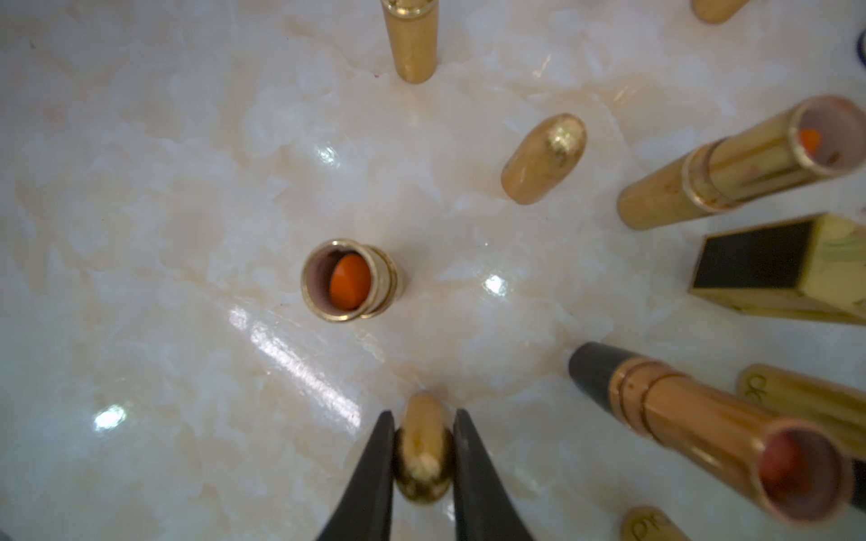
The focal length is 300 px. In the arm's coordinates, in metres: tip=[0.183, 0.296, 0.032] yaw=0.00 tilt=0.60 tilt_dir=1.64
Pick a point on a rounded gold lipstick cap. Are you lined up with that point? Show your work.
Rounded gold lipstick cap: pixel (422, 450)
Going straight down, the gripper lands at: (425, 432)
Offset right in the image ~ 0.000 m
Offset up in the image ~ 0.003 m
Image right, in the arm's axes = (cos(yaw), sin(yaw)) = (cos(0.00), sin(0.00)) = (1.000, 0.000)
Image up, in the arm's axes = (-sin(yaw), cos(yaw)) = (0.000, 1.000)
Move = offset right * image right + offset up * image up = 0.000 * (1.000, 0.000) + 0.003 * (0.000, 1.000) = (0.000, 0.003) m
Goal = tip + move = (0.183, 0.296) + (0.000, 0.003) = (0.183, 0.299) m
Length of the move = sqrt(0.000**2 + 0.003**2) = 0.003 m
Lined up (within 0.02 m)? 0.003 < 0.02, so yes
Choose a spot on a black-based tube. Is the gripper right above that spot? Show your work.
Black-based tube: pixel (702, 422)
Going straight down, the gripper lands at: (425, 432)
Offset right in the image ~ 0.058 m
Offset up in the image ~ 0.016 m
Image right, in the arm's axes = (cos(yaw), sin(yaw)) = (cos(0.00), sin(0.00)) = (1.000, 0.000)
Image up, in the arm's axes = (-sin(yaw), cos(yaw)) = (0.000, 1.000)
Move = offset right * image right + offset up * image up = 0.058 * (1.000, 0.000) + 0.016 * (0.000, 1.000) = (0.058, 0.016) m
Goal = tip + move = (0.183, 0.296) + (0.058, 0.016) = (0.241, 0.312) m
Length of the move = sqrt(0.058**2 + 0.016**2) = 0.060 m
Lined up (within 0.02 m)? 0.060 >= 0.02, so no
